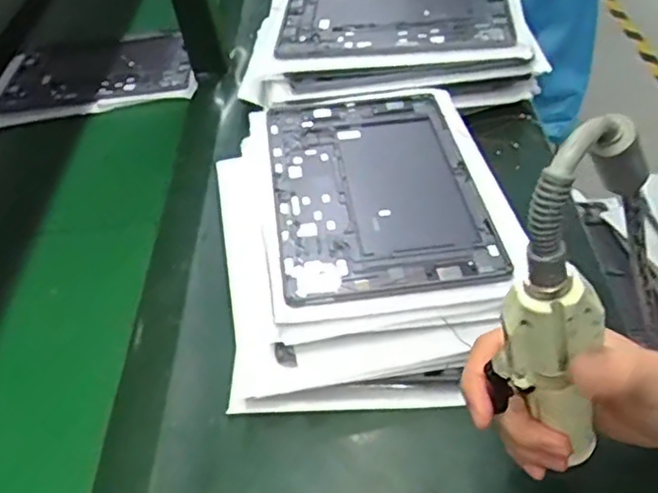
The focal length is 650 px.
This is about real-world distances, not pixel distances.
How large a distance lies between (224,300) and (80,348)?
0.13 m

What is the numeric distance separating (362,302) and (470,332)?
0.08 meters

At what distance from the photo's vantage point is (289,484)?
432 millimetres

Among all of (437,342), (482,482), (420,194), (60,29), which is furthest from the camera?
(60,29)

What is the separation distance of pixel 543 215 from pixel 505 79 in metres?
0.45

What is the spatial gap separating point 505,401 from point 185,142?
48.8cm

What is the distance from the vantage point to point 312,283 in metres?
0.48

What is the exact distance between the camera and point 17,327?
571mm

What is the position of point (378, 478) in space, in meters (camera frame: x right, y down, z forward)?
(0.033, 0.154, 0.429)

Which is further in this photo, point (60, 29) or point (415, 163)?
point (60, 29)

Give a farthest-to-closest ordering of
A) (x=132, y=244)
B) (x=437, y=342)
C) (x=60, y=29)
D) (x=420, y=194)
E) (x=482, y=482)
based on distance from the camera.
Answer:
(x=60, y=29)
(x=132, y=244)
(x=420, y=194)
(x=437, y=342)
(x=482, y=482)

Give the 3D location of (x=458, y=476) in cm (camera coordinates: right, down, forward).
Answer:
(8.5, 15.1, 42.5)

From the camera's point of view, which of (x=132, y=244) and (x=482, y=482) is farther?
(x=132, y=244)

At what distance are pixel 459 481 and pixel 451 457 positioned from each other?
0.059 feet

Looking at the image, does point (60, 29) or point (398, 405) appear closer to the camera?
point (398, 405)

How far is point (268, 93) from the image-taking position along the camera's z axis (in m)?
0.69

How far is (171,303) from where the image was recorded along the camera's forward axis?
55.0 cm

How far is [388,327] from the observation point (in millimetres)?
463

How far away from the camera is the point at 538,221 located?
259 millimetres

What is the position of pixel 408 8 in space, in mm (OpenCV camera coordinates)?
(88, -262, 725)

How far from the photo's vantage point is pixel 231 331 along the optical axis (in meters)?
0.50

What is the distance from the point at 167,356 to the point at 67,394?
96 mm

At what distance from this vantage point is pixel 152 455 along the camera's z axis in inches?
17.95
